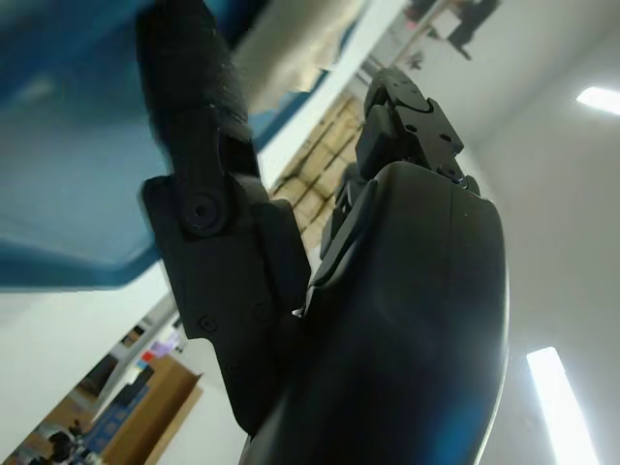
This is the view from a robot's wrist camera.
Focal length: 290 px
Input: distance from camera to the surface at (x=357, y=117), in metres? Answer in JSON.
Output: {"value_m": 3.36}
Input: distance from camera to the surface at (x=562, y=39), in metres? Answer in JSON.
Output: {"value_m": 3.34}
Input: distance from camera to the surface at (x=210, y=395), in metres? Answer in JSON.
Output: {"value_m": 3.28}
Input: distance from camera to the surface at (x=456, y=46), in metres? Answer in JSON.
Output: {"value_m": 3.46}
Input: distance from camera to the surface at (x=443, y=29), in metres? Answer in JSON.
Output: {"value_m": 3.37}
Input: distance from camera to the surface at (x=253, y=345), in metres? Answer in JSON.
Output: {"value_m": 0.08}
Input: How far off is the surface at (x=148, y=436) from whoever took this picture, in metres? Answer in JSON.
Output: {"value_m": 2.76}
